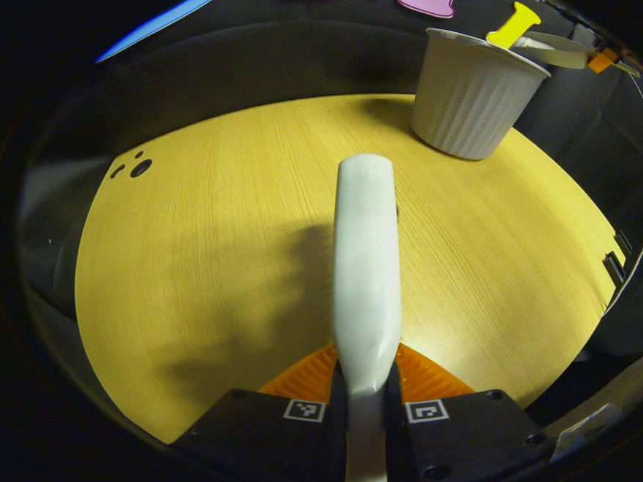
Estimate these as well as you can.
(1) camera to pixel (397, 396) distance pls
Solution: I'd say 7.5 centimeters.
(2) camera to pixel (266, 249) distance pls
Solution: I'd say 21.3 centimeters.
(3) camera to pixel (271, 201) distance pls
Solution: I'd say 24.1 centimeters.
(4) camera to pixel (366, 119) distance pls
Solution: I'd say 33.5 centimeters.
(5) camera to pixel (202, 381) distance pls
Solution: I'd say 15.0 centimeters.
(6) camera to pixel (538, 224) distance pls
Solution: I'd say 22.7 centimeters.
